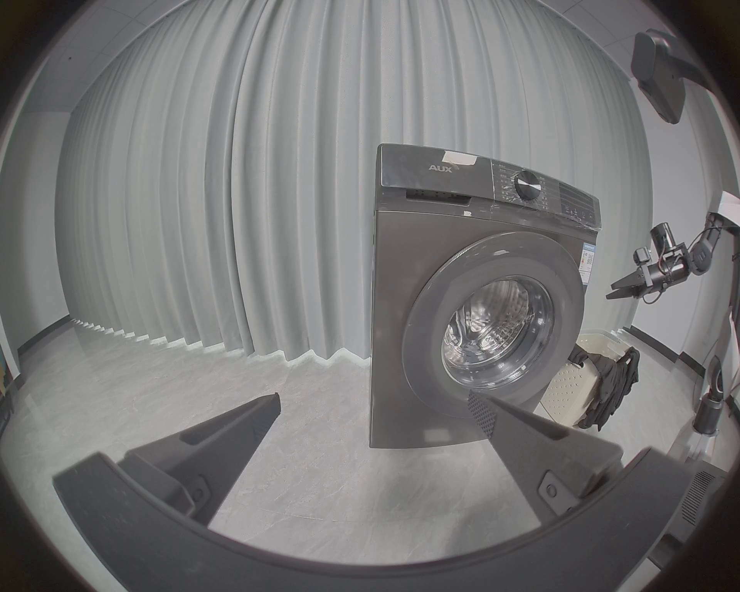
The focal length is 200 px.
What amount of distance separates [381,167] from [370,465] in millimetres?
794

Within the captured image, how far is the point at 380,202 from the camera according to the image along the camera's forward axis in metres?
0.34

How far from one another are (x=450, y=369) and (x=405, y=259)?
0.28 metres

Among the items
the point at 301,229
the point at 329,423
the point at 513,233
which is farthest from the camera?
the point at 301,229

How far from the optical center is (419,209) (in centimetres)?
33.6

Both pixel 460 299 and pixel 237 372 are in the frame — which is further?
pixel 237 372

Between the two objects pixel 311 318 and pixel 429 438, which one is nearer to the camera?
pixel 429 438

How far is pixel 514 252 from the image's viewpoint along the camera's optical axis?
1.068 feet

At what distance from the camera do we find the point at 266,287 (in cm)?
94.1

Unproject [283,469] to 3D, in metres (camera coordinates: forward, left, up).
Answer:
(0.483, 0.274, -0.554)

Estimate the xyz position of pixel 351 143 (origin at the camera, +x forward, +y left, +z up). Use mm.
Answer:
(721, 76, 641)

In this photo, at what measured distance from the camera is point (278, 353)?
3.515ft

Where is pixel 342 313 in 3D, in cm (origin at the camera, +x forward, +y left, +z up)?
(100.0, 13.6, -9.1)

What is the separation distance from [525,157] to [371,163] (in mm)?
771

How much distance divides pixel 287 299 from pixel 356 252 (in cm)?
40.5

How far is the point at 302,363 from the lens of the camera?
3.329 feet

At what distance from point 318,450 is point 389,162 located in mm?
825

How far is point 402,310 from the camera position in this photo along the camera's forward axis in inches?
15.82

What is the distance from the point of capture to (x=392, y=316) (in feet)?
1.33

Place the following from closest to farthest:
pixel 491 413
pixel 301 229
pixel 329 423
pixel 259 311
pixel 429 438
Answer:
pixel 491 413 < pixel 429 438 < pixel 329 423 < pixel 301 229 < pixel 259 311

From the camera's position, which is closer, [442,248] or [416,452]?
[442,248]

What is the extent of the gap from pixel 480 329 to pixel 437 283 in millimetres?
339

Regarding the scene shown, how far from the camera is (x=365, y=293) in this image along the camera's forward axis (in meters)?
0.93
